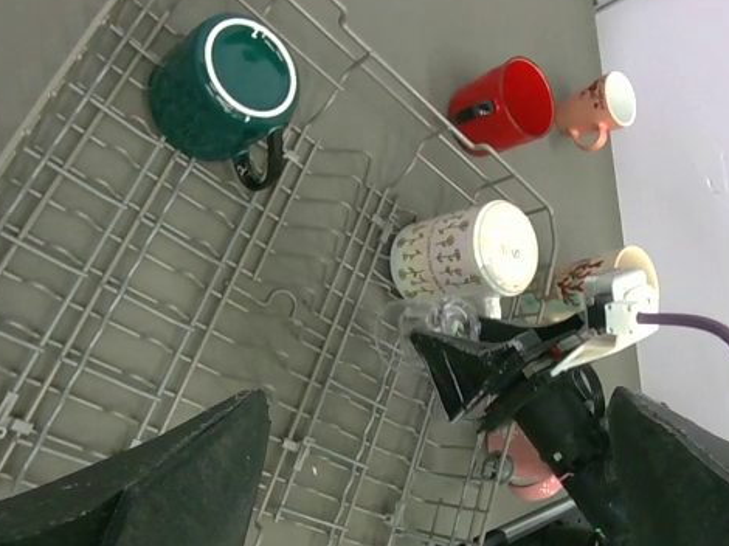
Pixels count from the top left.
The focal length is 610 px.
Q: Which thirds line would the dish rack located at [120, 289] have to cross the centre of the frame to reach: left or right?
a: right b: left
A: a
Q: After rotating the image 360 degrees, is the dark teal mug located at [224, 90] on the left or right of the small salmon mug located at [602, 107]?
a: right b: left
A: b
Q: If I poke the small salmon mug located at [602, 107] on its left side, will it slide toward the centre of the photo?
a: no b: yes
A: a
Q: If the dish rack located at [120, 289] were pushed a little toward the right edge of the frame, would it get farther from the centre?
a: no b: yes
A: a
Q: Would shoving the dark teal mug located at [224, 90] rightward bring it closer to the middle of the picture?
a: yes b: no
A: a
